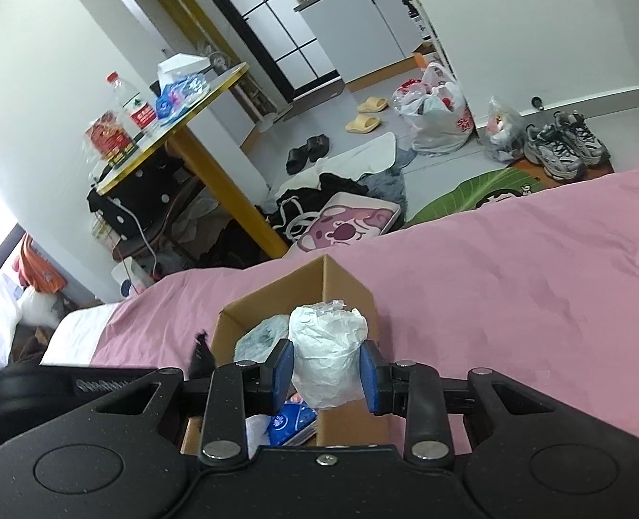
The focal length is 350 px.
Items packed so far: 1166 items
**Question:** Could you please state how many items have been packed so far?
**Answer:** 1166 items

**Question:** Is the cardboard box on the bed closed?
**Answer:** No, the cardboard box is open.

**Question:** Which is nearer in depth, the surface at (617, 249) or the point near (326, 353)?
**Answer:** the point near (326, 353)

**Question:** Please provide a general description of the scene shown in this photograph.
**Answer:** The photograph shows a tilted view of a lived-in room, with a bed under a plain cover and an open cardboard box resting on it. A dark gripper in the foreground has a crumpled white plastic bundle between its jaws, above the box. Beyond the bed are a table holding a bottle and packages, several pairs of footwear, plastic bags and a leaf-shaped mat on the floor.

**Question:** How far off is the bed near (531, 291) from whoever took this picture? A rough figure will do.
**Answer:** 0.3 m

